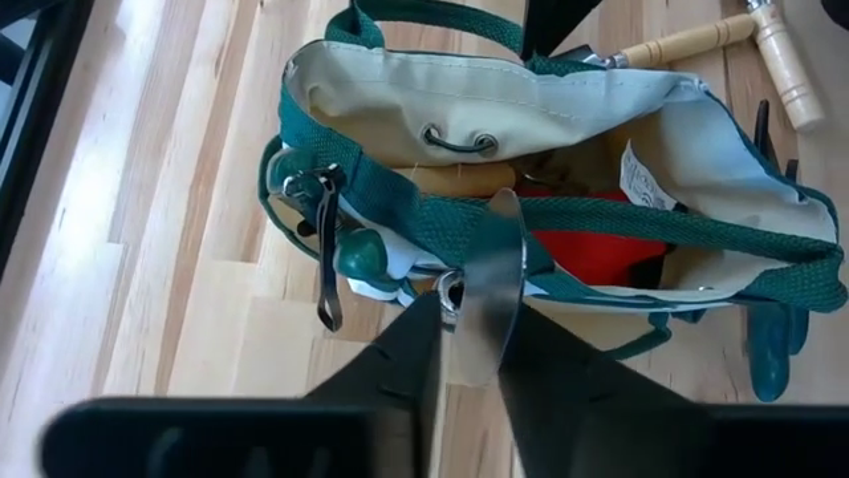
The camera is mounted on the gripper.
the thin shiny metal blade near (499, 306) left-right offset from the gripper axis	Right: 0.5 cm.
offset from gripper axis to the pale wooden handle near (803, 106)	Right: 23.5 cm, then up: 4.4 cm.
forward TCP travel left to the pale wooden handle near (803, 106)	19.6 cm.
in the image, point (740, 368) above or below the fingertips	Below.
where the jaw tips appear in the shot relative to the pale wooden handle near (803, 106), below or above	Below.
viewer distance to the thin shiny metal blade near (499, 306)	8.8 cm.
